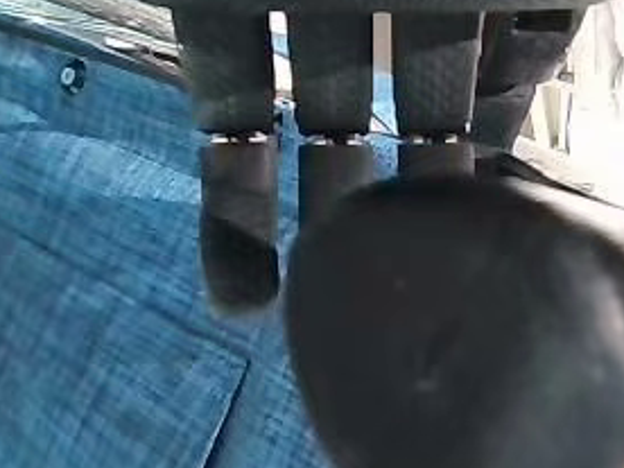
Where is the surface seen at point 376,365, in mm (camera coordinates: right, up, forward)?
(7, -14, 74)

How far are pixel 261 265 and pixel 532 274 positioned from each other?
0.083 metres

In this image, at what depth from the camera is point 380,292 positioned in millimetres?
75

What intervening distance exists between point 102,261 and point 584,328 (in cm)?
33.8

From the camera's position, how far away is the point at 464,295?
2.66 inches

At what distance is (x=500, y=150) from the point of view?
0.148 meters

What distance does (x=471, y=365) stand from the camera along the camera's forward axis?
0.219 feet

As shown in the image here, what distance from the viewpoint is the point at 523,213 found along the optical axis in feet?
0.221

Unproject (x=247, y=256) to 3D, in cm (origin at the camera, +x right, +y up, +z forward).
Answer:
(-1.3, -0.4, 13.9)

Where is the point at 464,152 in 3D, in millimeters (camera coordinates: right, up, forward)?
(30, 16, 130)

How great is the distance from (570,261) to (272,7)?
4.4cm

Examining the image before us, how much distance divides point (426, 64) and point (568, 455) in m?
0.079

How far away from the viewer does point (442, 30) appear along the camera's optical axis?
0.110m

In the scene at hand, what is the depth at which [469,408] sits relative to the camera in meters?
0.066

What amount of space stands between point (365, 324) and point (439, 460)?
0.017 metres

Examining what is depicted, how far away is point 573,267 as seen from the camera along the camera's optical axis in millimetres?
61

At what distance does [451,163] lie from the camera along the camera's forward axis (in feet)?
0.409
